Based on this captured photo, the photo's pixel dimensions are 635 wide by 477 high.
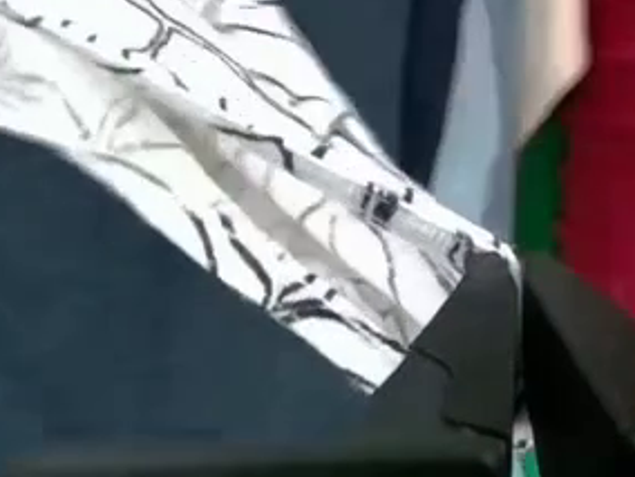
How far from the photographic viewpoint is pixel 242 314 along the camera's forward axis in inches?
12.42

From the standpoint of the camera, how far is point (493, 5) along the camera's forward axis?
31.6 centimetres

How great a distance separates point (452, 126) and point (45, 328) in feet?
0.616

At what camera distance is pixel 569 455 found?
74mm

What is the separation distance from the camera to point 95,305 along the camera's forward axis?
1.044ft

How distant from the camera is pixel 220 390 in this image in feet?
1.058

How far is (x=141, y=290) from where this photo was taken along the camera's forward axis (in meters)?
0.318

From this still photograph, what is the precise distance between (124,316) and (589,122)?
9.44 inches

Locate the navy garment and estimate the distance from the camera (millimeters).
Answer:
[124,334], 321 millimeters

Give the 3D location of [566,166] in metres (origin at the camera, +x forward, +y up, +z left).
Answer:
(0.385, 0.039, -0.138)

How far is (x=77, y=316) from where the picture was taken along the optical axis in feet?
1.044

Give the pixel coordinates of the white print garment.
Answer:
(425, 234)

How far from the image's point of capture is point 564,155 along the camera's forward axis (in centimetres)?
38.8

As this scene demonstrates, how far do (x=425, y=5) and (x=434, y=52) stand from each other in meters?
0.020

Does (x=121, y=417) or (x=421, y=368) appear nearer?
(x=421, y=368)

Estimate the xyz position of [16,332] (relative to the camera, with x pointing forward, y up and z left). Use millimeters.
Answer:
(319, -37, 119)

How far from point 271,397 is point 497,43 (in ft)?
0.609

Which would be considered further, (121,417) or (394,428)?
(121,417)

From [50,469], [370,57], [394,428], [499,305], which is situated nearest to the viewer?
[50,469]
